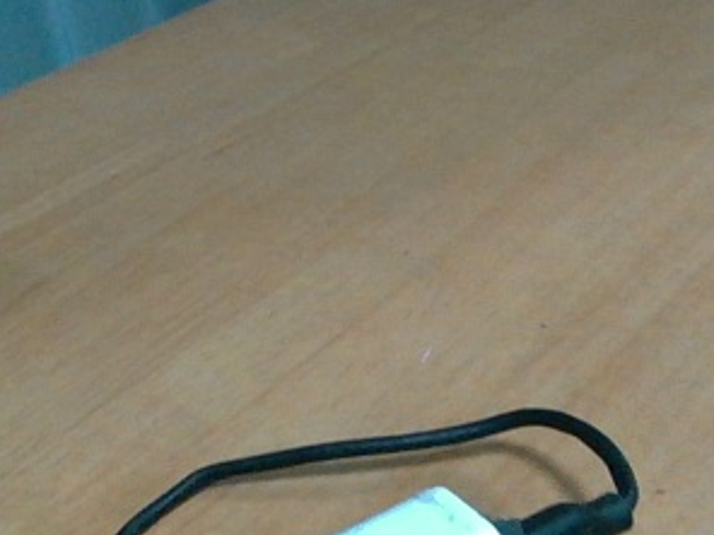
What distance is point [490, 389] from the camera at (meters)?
About 0.254 m.
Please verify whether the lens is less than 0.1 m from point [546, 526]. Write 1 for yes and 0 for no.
0
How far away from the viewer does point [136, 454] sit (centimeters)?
Somewhere near 24.2 cm.
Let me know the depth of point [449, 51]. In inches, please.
About 17.9 in from the camera.
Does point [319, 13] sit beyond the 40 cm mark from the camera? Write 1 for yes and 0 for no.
1
